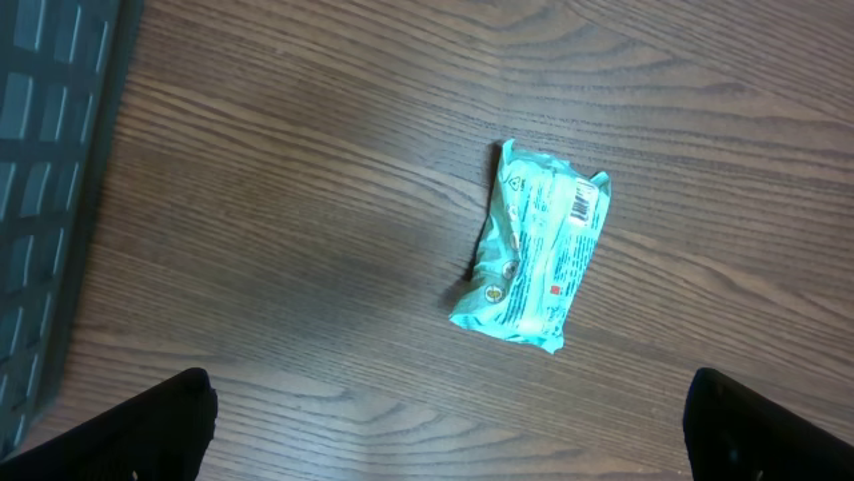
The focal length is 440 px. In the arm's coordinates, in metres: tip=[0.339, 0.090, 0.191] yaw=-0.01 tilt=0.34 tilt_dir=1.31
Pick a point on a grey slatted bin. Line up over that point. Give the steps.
Grey slatted bin: pixel (67, 38)
Spot straight below the gripper: (401, 255)
Gap right in the picture ~ -0.150 m
Gap up in the picture ~ 0.110 m
Picture right, in the arm's axes = (cos(yaw), sin(yaw)) = (cos(-0.01), sin(-0.01)) = (1.000, -0.010)
Picture up, in the arm's axes = (-sin(yaw), cos(yaw)) = (0.010, 1.000)
Move = gap right * picture right + gap up * picture up = -0.150 * (1.000, -0.010) + 0.110 * (0.010, 1.000) = (-0.149, 0.112) m
New position = tip + move = (0.339, 0.090) + (-0.149, 0.112) = (0.190, 0.202) m
Distance to move = sqrt((-0.149)**2 + 0.112**2) = 0.186 m
Lined up already (within 0.02 m)? 0.186 >= 0.02, so no
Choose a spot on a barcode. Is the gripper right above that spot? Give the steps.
Barcode: pixel (585, 189)
Spot straight below the gripper: (401, 255)
Gap right in the picture ~ 0.115 m
Gap up in the picture ~ 0.046 m
Picture right, in the arm's axes = (cos(yaw), sin(yaw)) = (cos(-0.01), sin(-0.01)) = (1.000, -0.010)
Picture up, in the arm's axes = (-sin(yaw), cos(yaw)) = (0.010, 1.000)
Move = gap right * picture right + gap up * picture up = 0.115 * (1.000, -0.010) + 0.046 * (0.010, 1.000) = (0.115, 0.045) m
New position = tip + move = (0.339, 0.090) + (0.115, 0.045) = (0.454, 0.135) m
Distance to move = sqrt(0.115**2 + 0.045**2) = 0.123 m
Lined up (within 0.02 m)? 0.123 >= 0.02, so no
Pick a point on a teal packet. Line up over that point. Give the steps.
Teal packet: pixel (547, 205)
Spot straight below the gripper: (401, 255)
Gap right in the picture ~ 0.090 m
Gap up in the picture ~ 0.036 m
Picture right, in the arm's axes = (cos(yaw), sin(yaw)) = (cos(-0.01), sin(-0.01)) = (1.000, -0.010)
Picture up, in the arm's axes = (-sin(yaw), cos(yaw)) = (0.010, 1.000)
Move = gap right * picture right + gap up * picture up = 0.090 * (1.000, -0.010) + 0.036 * (0.010, 1.000) = (0.090, 0.035) m
New position = tip + move = (0.339, 0.090) + (0.090, 0.035) = (0.429, 0.125) m
Distance to move = sqrt(0.090**2 + 0.035**2) = 0.097 m
Lined up already (within 0.02 m)? 0.097 >= 0.02, so no
